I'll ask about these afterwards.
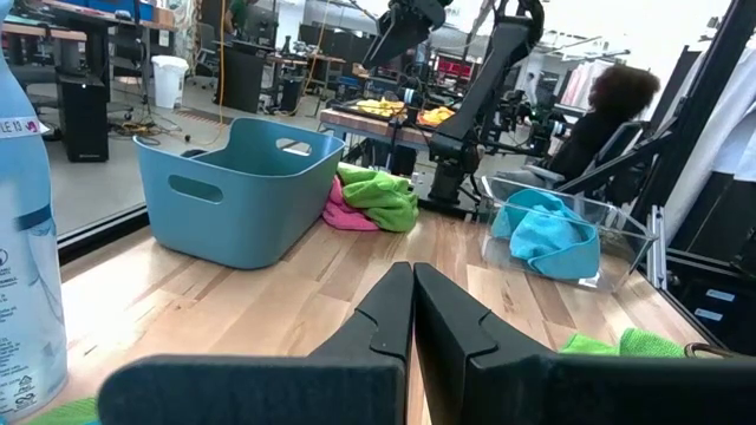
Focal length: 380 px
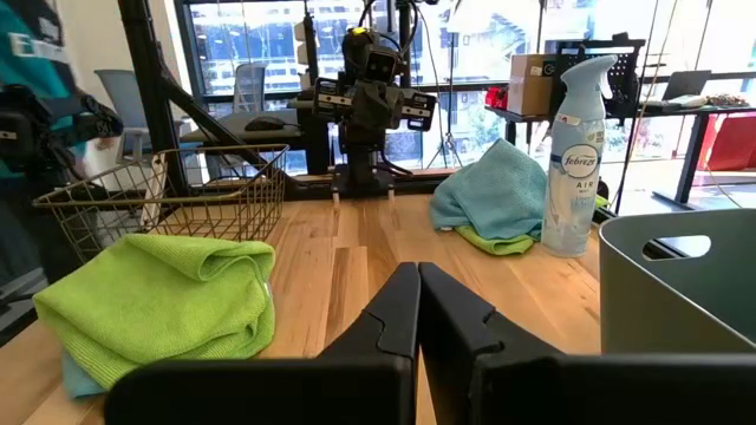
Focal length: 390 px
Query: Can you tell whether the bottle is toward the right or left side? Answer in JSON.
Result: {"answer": "right"}
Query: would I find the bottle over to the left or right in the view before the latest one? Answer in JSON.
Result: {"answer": "left"}
